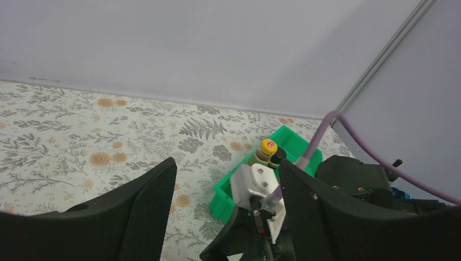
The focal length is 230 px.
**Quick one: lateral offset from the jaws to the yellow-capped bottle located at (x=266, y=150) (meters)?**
0.07 meters to the right

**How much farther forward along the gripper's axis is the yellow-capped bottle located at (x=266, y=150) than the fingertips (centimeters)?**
17 centimeters

